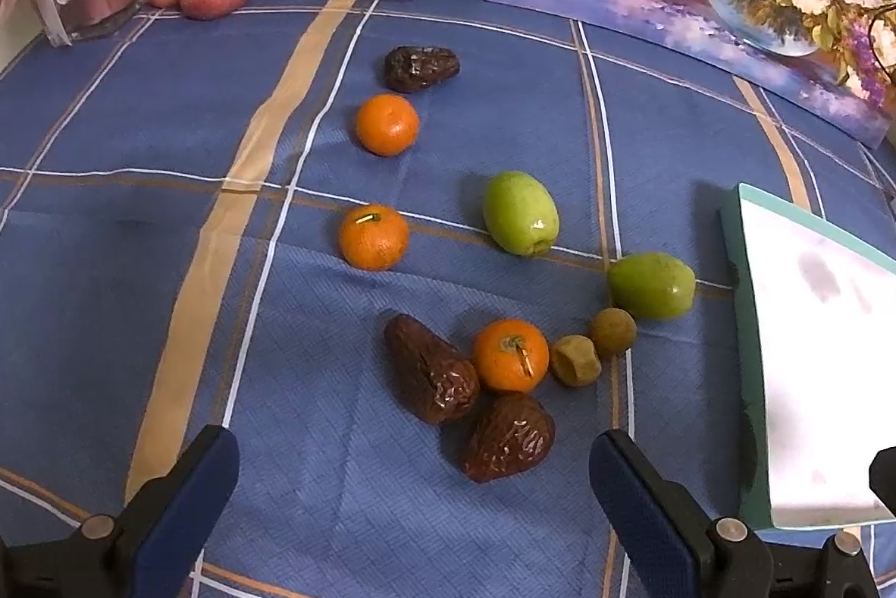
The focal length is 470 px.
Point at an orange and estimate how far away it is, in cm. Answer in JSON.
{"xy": [509, 350], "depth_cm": 19.9}
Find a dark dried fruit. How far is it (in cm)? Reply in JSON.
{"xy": [438, 381], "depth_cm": 19.1}
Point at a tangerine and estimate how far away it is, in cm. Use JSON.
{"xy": [374, 234], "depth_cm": 22.5}
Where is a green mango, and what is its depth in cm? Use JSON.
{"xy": [653, 285], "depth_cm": 21.9}
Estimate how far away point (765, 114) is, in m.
0.35
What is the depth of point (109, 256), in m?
0.24
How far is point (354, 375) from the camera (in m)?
0.22
